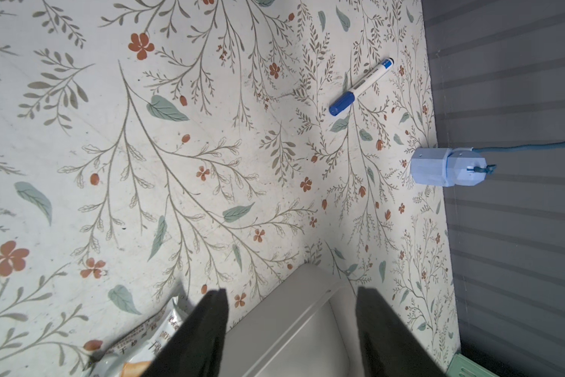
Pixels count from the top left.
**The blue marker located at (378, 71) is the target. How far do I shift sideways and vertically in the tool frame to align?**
The gripper should go 13 cm to the right and 3 cm up.

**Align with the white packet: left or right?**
From what I can see, left.

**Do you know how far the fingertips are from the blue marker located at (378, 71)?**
34 cm away.

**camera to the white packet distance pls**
The white packet sits about 19 cm away.

